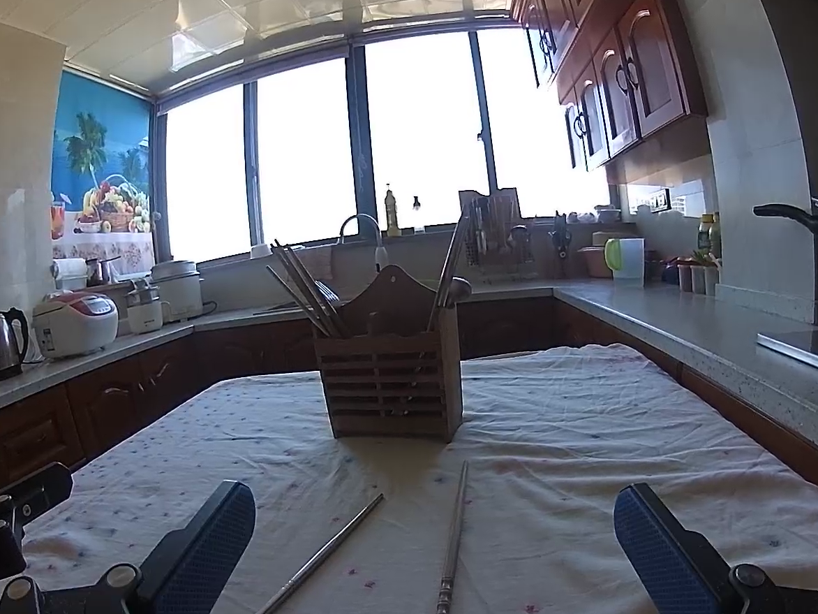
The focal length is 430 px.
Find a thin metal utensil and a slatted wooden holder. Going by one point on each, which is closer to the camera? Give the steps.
Thin metal utensil: at (324, 552), depth ~ 26.8 cm
Slatted wooden holder: at (390, 379), depth ~ 44.6 cm
Depths: 26.8 < 44.6
Closer: thin metal utensil
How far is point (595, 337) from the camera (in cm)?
98.7
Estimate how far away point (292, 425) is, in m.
0.528
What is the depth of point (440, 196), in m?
2.102
